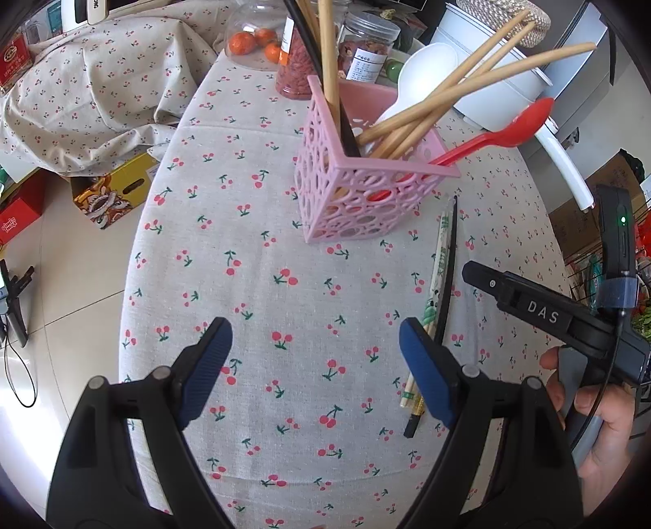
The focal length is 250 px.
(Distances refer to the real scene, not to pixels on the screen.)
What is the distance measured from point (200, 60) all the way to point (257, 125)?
268 millimetres

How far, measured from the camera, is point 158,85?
11.83 inches

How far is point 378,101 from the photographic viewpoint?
141 mm

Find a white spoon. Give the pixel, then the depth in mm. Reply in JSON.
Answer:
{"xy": [423, 77], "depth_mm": 115}

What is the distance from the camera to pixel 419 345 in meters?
0.088

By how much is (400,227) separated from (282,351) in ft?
0.475

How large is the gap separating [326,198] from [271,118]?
0.523ft

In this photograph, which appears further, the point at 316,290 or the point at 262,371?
the point at 316,290

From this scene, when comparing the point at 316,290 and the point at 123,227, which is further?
the point at 123,227

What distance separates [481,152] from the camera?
1.002 feet

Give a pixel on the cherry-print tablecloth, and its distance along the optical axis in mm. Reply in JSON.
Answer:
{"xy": [284, 285], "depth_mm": 177}

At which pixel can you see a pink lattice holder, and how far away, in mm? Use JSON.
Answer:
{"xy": [366, 191], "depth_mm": 133}

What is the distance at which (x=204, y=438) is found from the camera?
0.123 m

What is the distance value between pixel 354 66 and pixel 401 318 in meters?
0.256

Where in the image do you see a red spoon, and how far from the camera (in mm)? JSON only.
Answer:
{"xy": [512, 132], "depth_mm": 81}

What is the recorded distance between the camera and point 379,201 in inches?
5.80

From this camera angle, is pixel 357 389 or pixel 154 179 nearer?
pixel 357 389

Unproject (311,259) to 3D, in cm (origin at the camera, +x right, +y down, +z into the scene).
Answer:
(-0.3, 0.3, 18.8)

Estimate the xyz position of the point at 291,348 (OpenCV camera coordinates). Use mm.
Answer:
(-16, 63, 161)

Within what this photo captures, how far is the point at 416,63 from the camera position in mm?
116

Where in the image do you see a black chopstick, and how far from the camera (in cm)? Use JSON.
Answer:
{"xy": [445, 293], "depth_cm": 19.8}

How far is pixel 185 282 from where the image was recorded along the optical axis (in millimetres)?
162
